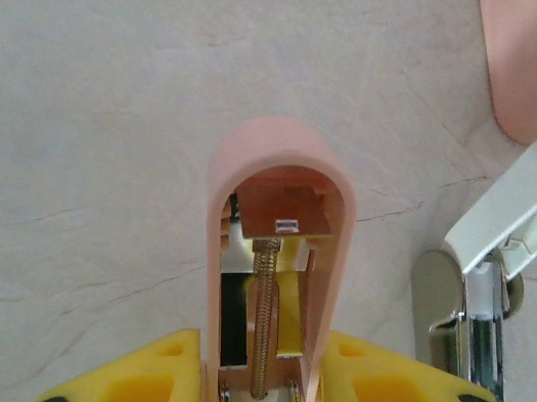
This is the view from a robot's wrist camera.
Operator: In gripper coordinates, how is the white-and-pink stapler seen at (279,190) offset from the fingertips in centimeters?
Robot: 0.2 right; 4.7 up; 1.3 back
